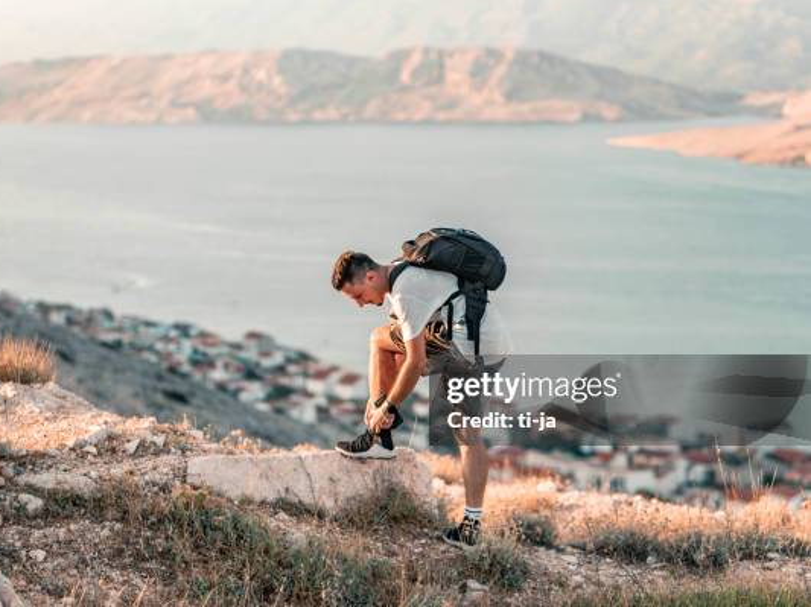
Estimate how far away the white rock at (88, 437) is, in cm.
550.0
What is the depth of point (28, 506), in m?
4.66
